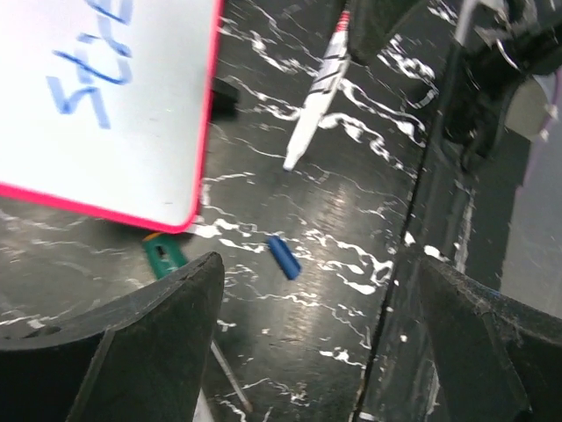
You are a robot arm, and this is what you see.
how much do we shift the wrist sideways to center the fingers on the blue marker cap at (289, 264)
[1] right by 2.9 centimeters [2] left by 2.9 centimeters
2
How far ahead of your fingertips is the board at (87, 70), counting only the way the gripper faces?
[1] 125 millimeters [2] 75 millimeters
1
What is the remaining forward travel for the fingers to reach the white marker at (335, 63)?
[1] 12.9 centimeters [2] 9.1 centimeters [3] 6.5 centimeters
3
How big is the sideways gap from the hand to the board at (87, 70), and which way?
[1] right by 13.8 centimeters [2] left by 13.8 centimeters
2
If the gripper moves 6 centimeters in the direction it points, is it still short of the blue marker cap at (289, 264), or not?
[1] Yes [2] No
1
